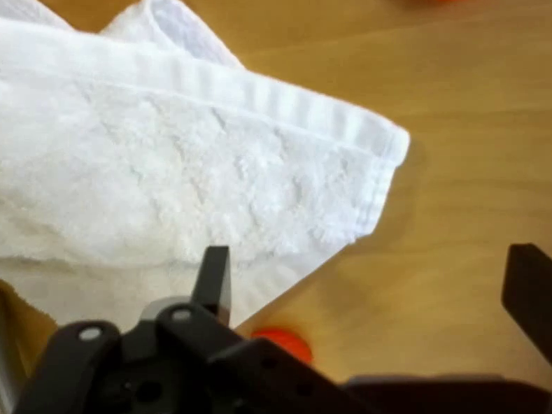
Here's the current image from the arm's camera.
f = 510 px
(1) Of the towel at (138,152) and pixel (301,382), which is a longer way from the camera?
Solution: the towel at (138,152)
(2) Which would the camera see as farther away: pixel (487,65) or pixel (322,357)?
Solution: pixel (322,357)
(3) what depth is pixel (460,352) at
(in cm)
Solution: 22.4 centimeters
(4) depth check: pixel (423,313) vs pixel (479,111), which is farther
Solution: pixel (423,313)
